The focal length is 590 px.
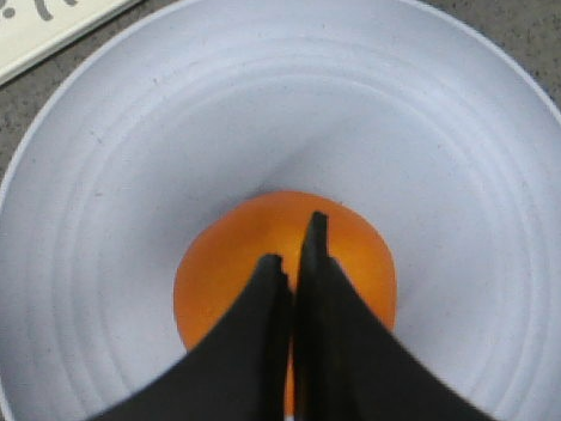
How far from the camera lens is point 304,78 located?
24.7 cm

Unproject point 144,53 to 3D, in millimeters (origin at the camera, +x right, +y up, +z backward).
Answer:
(-53, 61, -228)

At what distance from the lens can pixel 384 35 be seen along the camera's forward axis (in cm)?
23.7

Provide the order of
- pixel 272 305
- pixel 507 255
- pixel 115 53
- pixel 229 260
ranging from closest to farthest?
1. pixel 272 305
2. pixel 229 260
3. pixel 115 53
4. pixel 507 255

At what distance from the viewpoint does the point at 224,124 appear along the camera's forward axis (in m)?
0.24

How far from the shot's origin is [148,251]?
239mm

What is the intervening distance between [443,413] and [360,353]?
1.6 centimetres

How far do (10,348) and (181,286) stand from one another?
0.07m

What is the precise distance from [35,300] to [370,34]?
16.4 cm

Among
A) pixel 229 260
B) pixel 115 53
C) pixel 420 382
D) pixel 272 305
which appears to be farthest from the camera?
pixel 115 53

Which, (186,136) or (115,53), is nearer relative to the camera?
(115,53)

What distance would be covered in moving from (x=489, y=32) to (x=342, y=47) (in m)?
0.07

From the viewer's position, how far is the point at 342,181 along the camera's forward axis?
0.25 meters

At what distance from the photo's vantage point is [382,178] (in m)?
0.25

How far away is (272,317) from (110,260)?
15.3cm

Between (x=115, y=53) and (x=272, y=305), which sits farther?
(x=115, y=53)

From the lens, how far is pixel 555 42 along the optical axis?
26.0 centimetres

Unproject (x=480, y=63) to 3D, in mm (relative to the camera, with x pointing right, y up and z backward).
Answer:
(80, 59, -230)

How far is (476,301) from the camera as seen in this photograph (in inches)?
9.41

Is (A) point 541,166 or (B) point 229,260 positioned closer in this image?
(B) point 229,260

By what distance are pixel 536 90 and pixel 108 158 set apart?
0.17 meters

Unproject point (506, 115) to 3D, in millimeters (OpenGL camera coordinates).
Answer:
(92, 39, -235)

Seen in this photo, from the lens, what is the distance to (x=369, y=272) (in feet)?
0.61
